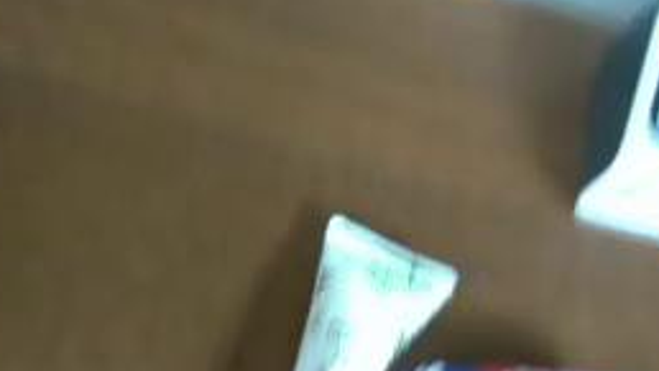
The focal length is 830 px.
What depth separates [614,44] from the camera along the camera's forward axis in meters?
0.584

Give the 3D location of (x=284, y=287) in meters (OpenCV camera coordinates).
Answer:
(-0.027, 0.060, 0.487)

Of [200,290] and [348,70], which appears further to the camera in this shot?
[348,70]

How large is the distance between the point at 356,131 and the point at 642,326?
0.210m

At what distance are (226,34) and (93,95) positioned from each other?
0.311 feet

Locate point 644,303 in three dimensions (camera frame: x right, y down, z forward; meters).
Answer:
(0.189, 0.074, 0.548)

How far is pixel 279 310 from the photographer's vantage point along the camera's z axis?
48.1 cm

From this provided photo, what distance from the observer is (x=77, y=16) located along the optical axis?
20.20 inches

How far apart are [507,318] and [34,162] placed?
296 mm

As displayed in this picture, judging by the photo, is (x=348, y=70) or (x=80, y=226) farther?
(x=348, y=70)

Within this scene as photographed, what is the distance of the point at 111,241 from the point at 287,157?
4.75 inches

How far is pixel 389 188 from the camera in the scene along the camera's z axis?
52.9 centimetres

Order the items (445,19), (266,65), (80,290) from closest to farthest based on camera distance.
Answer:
(80,290), (266,65), (445,19)

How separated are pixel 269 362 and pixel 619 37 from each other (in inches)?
11.97

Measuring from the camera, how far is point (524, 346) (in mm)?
516

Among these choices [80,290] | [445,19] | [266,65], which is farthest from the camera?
[445,19]

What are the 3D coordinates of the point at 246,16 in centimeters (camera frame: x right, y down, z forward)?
(-5.5, -10.7, 54.5)

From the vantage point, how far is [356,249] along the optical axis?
482mm

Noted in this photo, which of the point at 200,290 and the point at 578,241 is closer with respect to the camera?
the point at 200,290

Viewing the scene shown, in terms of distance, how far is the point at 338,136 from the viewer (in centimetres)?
53.2

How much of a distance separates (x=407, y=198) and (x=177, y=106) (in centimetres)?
15.2

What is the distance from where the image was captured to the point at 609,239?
558 millimetres

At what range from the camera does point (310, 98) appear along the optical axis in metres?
0.536
